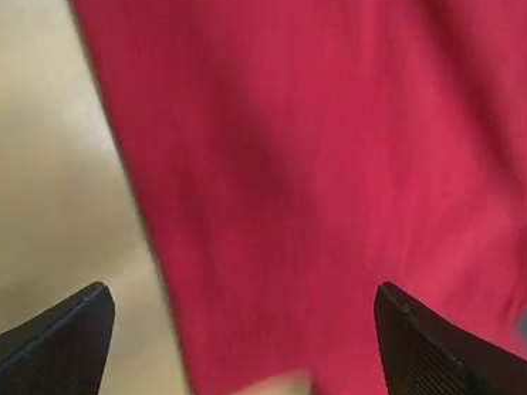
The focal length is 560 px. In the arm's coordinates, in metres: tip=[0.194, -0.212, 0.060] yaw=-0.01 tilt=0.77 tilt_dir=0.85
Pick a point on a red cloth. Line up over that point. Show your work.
Red cloth: pixel (371, 78)
Where the gripper would land: (168, 242)
Error right in the image ≈ 0.084 m
Error up in the image ≈ 0.051 m
Image right, in the arm's axes = (cos(yaw), sin(yaw)) = (cos(-0.01), sin(-0.01)) = (1.000, -0.010)
Image up, in the arm's axes = (-sin(yaw), cos(yaw)) = (0.010, 1.000)
Move = error right · image right + error up · image up = 0.084 · (1.000, -0.010) + 0.051 · (0.010, 1.000) = (0.085, 0.050) m
Goal = tip + move = (0.194, -0.212) + (0.085, 0.050) = (0.279, -0.162) m
Distance to move = √(0.085² + 0.050²) = 0.099 m
Lined up before moving (within 0.02 m)? 0.099 ≥ 0.02, so no
